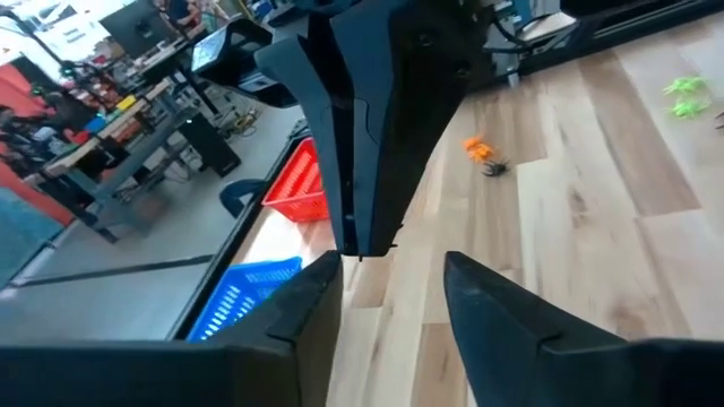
Pick the one farther from the gripper's fingertips: the small light green spider at (684, 86) or the blue basket at (252, 280)?
Answer:
the small light green spider
The black spider at (496, 167) doesn't move. Which way, right or left, does the small light green spider at (684, 86) need to travel in the image to reach it?
Answer:
left
Please state whether the black spider at (496, 167) is down or up from the blue basket at (252, 280) in the image frame.
Answer:
up
Can you tell me whether moving the gripper 17 centimeters forward would bring its fingertips beyond the black spider at (496, 167)? (yes/no)
Answer:
no
